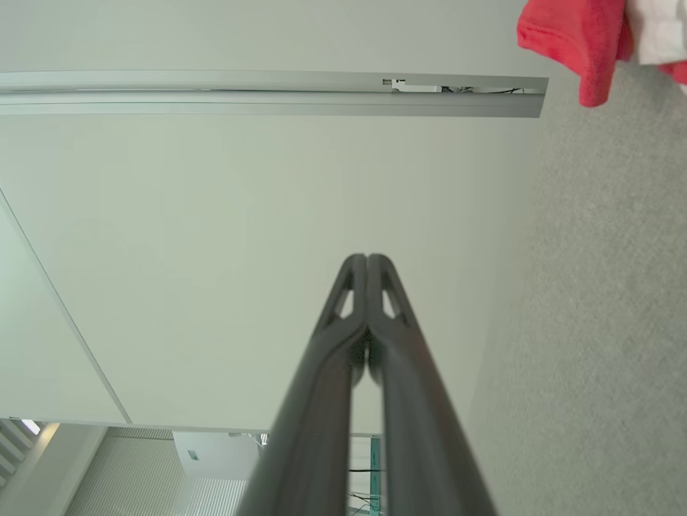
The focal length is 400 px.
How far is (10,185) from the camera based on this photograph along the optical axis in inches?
32.52

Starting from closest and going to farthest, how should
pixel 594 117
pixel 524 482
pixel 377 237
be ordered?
pixel 594 117 < pixel 524 482 < pixel 377 237

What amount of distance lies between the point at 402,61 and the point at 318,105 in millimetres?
150

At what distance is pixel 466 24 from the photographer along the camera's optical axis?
1.824 feet

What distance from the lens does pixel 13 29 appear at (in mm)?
637

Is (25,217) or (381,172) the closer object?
(381,172)

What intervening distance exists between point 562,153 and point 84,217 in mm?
900

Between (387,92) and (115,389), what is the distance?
115.8cm

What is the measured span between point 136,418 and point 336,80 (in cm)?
122.4

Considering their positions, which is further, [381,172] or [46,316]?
[46,316]

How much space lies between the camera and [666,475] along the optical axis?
171mm

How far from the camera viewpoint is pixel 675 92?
6.45 inches

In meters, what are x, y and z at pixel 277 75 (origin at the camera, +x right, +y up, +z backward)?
(-0.105, 0.290, -0.633)

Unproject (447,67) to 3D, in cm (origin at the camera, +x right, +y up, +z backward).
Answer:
(15.9, 29.3, -59.4)

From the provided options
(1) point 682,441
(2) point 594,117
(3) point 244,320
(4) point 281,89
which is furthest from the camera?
(3) point 244,320

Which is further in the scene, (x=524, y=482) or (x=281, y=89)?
(x=281, y=89)

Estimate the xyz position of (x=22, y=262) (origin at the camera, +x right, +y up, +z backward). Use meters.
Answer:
(-0.738, -0.009, -0.954)

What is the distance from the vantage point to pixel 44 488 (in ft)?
11.006

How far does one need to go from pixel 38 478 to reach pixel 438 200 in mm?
4069

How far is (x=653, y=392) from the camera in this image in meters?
0.180

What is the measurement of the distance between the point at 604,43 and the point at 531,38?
80 mm

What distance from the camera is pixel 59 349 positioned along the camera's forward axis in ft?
3.759

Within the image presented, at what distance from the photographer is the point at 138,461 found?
10.854ft
